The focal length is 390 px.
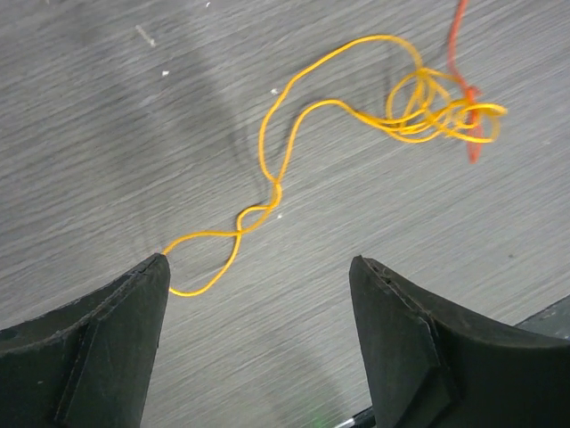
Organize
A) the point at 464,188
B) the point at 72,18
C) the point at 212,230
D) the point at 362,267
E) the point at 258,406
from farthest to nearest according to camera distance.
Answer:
the point at 258,406
the point at 464,188
the point at 212,230
the point at 72,18
the point at 362,267

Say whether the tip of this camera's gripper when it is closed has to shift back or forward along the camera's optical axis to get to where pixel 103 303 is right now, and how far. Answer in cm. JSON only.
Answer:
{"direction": "back", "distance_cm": 5.7}

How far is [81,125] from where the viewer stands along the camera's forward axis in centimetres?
18.1

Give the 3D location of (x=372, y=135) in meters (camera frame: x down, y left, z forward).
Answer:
(-0.047, -0.053, 0.234)

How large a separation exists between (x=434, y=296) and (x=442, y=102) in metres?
0.176

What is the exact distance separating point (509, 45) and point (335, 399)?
0.290 metres

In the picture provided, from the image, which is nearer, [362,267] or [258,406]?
[362,267]

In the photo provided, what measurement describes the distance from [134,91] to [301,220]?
0.395 ft

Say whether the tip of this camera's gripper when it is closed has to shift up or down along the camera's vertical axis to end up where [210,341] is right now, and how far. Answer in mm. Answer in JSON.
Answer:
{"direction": "down", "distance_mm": 68}

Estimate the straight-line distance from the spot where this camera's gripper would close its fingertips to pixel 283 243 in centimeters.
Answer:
9.6

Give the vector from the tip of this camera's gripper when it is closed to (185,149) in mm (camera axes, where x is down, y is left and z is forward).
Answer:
(-53, 44, 53)

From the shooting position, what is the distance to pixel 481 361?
62mm

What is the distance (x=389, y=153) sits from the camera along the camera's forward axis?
243 millimetres

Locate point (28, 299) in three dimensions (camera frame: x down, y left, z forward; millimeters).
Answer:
(47, 142, 206)

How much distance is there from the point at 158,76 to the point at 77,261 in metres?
0.109

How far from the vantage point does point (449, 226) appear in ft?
0.936

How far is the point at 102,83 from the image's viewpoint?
0.580 feet

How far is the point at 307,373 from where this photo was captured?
0.301 meters

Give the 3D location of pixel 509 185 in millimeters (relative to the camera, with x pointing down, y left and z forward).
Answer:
(-21, -166, 288)

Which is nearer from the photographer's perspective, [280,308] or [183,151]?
[183,151]

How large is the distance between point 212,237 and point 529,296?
29.9cm

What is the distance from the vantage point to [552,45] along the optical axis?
9.84 inches

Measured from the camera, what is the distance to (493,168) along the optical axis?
0.276 metres

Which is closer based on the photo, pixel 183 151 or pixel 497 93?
pixel 183 151

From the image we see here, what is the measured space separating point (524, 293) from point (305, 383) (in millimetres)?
213

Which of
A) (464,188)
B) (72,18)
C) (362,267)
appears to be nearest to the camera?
(362,267)

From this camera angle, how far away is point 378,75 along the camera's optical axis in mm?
220
